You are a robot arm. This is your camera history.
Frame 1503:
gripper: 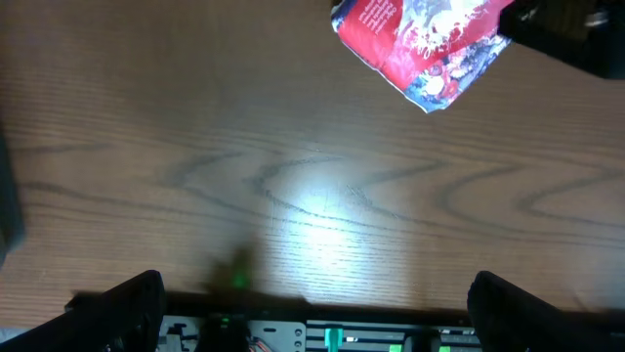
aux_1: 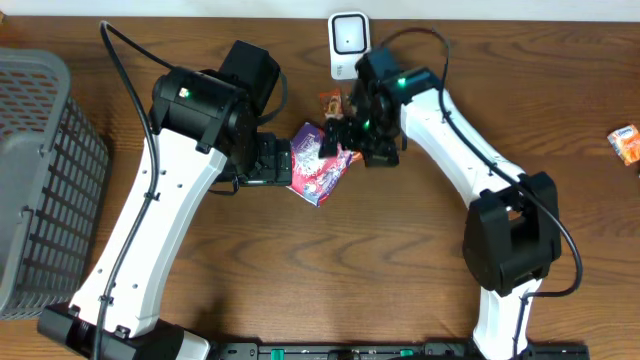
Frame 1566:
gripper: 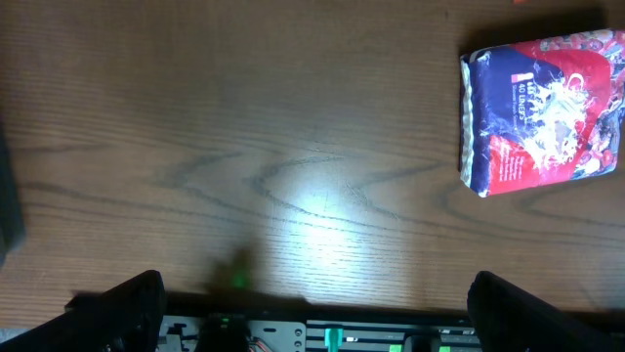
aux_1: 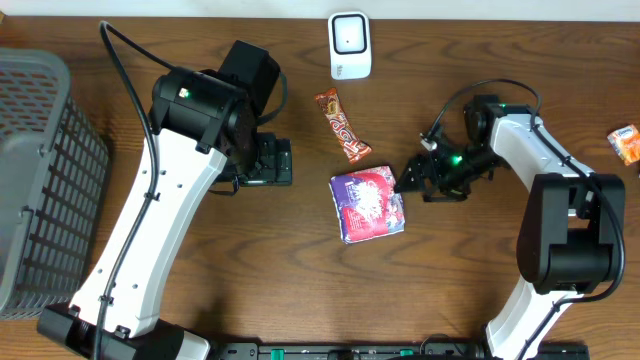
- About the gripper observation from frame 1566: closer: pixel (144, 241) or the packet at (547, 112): The packet at (547, 112).
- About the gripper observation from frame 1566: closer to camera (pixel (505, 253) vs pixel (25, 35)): Pixel (25, 35).
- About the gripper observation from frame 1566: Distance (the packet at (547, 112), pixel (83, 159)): 47.0 cm.
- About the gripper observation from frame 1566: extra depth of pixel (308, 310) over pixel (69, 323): 34.7 cm.
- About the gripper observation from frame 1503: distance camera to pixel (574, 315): 40.9 cm.
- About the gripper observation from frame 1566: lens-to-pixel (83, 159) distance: 34.0 cm.
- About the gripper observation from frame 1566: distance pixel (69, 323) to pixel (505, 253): 43.4 cm.
